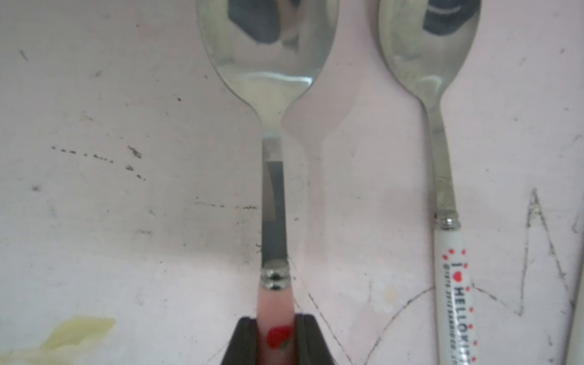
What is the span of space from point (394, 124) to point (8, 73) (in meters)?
0.140

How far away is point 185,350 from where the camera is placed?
126 millimetres

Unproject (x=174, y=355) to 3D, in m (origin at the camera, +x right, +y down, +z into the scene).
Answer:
(-0.047, 0.064, 0.126)

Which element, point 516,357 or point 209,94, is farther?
point 516,357

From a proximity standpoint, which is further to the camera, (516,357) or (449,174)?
(516,357)

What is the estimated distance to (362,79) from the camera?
113 millimetres

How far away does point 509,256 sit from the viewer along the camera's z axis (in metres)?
0.132

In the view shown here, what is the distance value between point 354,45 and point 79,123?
0.338 ft

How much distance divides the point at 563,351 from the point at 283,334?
135mm

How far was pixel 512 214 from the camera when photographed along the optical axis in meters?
0.129

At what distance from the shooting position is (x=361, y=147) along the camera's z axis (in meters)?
0.118

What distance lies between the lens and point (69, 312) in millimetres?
119

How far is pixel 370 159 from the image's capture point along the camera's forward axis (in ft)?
0.391

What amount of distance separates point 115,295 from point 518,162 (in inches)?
6.45

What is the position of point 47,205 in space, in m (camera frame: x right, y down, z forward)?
(-0.091, 0.008, 0.111)

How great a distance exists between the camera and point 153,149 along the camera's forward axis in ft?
0.364

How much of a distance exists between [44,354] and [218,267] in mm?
76

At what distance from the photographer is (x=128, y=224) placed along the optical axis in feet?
0.378

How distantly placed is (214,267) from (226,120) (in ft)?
0.175

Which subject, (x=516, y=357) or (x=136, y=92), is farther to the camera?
(x=516, y=357)

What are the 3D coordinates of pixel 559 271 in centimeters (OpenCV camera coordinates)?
(11.0, 3.4, 13.6)
